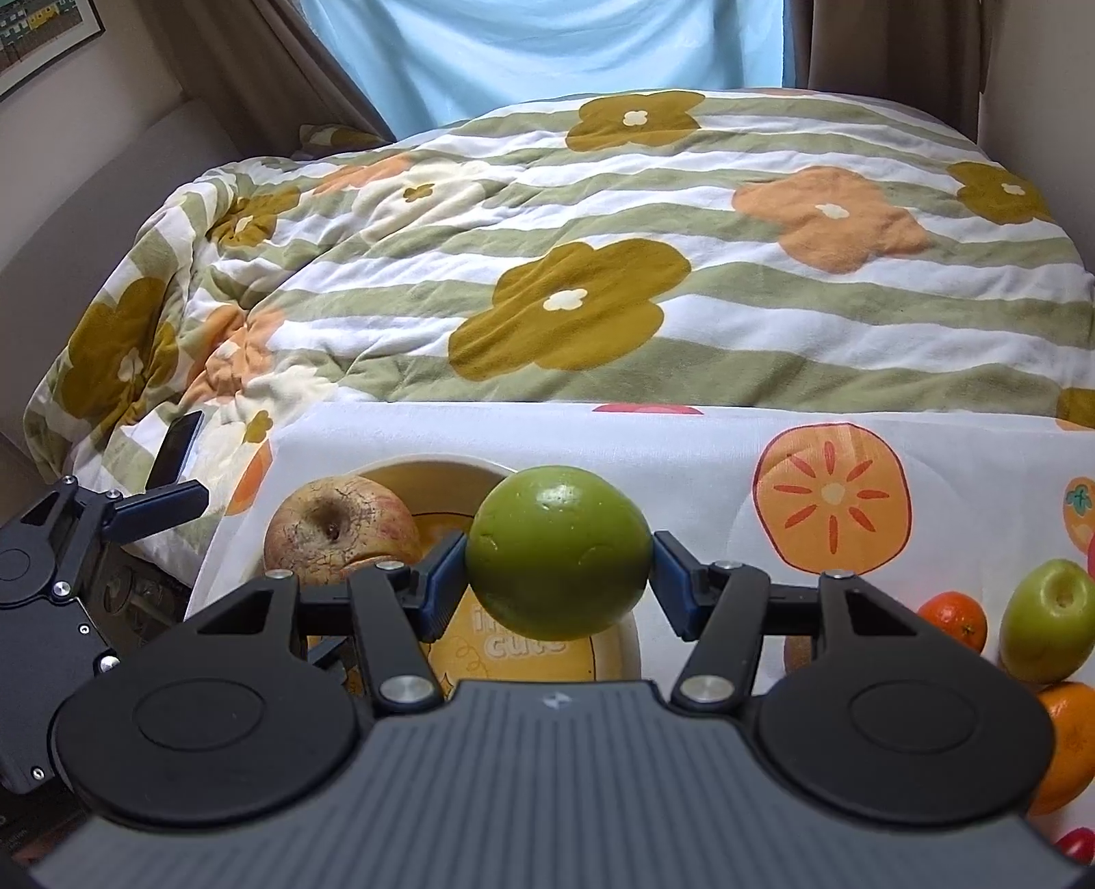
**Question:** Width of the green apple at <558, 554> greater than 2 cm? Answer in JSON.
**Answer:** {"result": true}

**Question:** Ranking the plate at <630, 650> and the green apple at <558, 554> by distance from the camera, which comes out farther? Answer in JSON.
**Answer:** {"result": "plate"}

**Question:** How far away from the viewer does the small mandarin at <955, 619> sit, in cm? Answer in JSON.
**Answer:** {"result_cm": 14.3}

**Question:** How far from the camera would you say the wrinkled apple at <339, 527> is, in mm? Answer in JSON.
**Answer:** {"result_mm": 193}

